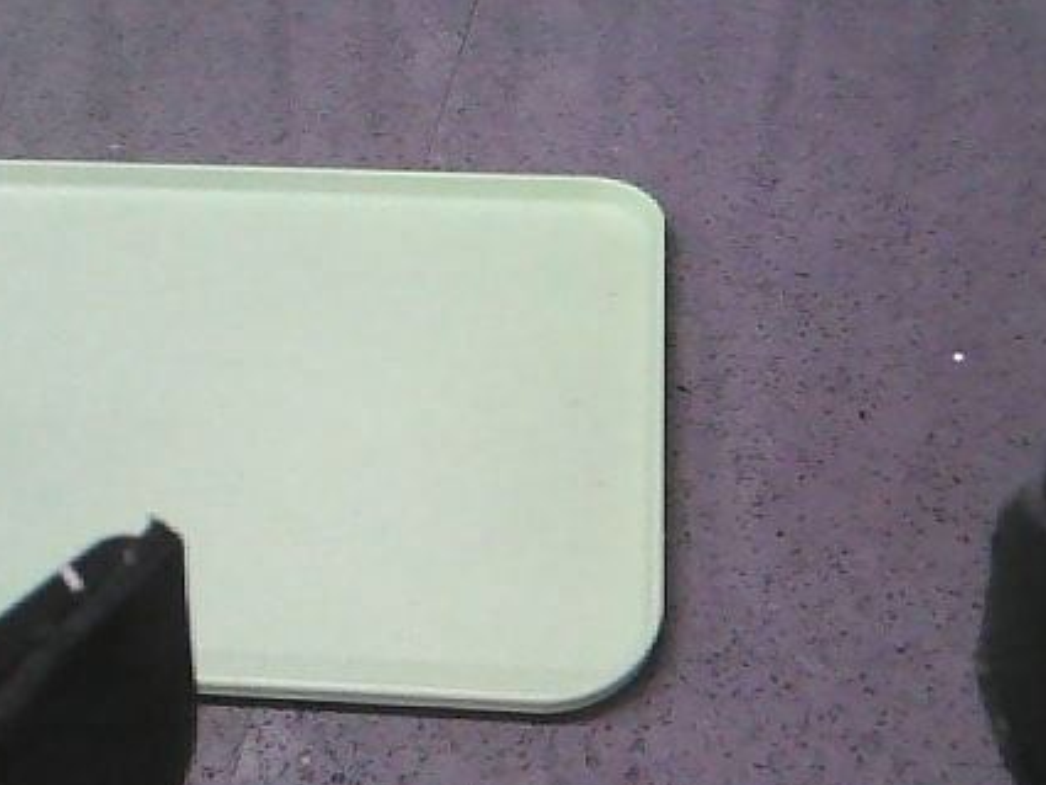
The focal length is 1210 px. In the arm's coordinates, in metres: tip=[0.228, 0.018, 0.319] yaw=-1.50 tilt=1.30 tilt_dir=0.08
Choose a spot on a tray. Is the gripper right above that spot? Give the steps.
Tray: pixel (375, 382)
Spot straight below the gripper: below the image
Gap right in the image ≈ -0.080 m
Gap up in the image ≈ 0.262 m
Image right, in the arm's axes = (cos(yaw), sin(yaw)) = (cos(-1.50), sin(-1.50)) = (0.071, -0.997)
Image up, in the arm's axes = (-sin(yaw), cos(yaw)) = (0.997, 0.071)
Move = gap right × image right + gap up × image up = -0.080 × (0.071, -0.997) + 0.262 × (0.997, 0.071) = (0.256, 0.098) m
Target = tip + move = (0.228, 0.018) + (0.256, 0.098) = (0.484, 0.116) m
Length of the move = √(0.256² + 0.098²) = 0.274 m
Lined up (within 0.02 m)? 0.274 ≥ 0.02, so no
